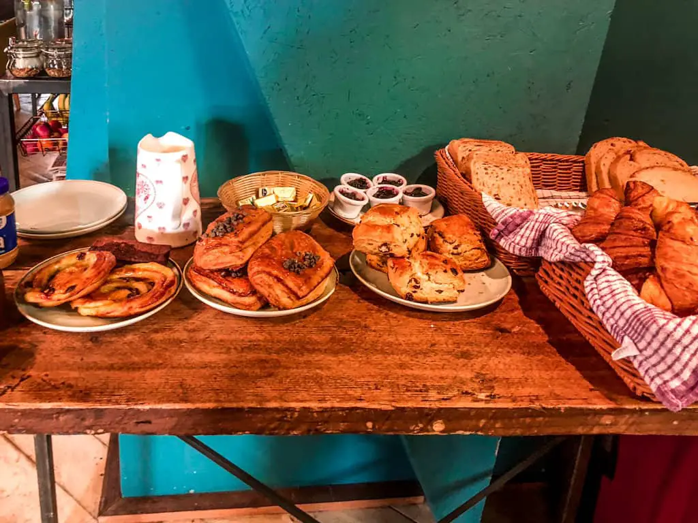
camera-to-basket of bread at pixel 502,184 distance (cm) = 133
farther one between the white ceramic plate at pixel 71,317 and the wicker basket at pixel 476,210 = wicker basket
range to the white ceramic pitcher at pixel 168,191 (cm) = 124
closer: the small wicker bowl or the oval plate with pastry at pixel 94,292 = oval plate with pastry
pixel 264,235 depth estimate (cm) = 121
